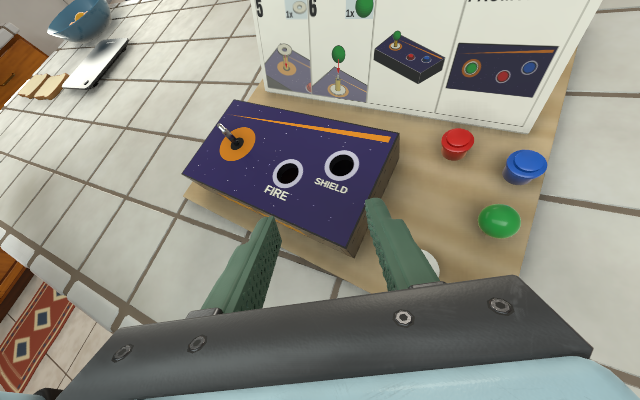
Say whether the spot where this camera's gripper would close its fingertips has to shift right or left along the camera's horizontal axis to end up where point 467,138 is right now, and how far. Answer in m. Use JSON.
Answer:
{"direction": "right", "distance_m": 0.171}

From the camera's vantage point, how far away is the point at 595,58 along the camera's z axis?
0.315 m

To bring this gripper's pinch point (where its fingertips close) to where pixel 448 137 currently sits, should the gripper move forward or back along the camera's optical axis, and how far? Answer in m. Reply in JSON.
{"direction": "forward", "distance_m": 0.134}

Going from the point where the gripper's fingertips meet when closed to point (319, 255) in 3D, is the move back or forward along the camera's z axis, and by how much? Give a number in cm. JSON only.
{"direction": "forward", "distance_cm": 15.5}

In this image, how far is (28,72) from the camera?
158.8 centimetres

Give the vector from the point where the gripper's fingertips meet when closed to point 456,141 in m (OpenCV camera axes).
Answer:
(0.159, -0.082, 0.128)

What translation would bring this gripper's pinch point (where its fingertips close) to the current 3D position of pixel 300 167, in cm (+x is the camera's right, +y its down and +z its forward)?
(-2.6, -5.5, 14.9)

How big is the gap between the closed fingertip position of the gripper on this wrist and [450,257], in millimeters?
188

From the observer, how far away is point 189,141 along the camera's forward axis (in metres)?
0.492

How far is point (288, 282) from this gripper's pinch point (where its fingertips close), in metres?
0.192

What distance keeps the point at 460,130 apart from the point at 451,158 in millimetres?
35

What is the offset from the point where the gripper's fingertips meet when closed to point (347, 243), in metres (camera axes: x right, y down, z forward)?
(0.027, 0.031, 0.093)

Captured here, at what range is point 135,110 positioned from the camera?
1.984 ft

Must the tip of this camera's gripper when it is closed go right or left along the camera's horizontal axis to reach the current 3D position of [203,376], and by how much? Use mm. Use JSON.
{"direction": "left", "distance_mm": 26}

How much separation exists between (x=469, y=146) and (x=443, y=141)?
0.093ft

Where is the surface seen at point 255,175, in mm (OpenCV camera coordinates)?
(-86, -33, 317)

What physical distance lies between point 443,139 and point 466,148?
0.028 m

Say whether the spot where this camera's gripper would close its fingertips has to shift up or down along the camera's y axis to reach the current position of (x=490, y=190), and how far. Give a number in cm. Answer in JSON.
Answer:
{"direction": "up", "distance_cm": 2.5}

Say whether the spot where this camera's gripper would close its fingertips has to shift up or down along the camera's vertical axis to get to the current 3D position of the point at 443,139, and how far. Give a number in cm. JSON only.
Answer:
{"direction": "up", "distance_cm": 8.8}

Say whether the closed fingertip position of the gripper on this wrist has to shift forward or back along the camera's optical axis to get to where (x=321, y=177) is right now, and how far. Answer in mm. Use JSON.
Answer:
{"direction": "forward", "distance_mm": 134}
